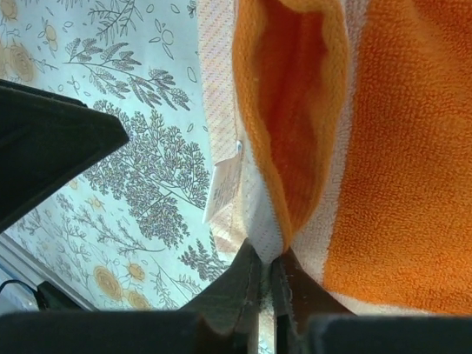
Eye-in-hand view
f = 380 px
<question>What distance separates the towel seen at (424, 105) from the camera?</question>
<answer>That's 13.5 centimetres.</answer>
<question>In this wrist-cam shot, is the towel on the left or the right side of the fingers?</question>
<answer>Hmm, right.</answer>
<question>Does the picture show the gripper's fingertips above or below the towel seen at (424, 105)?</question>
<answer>The gripper's fingertips appear below the towel seen at (424, 105) in the picture.</answer>
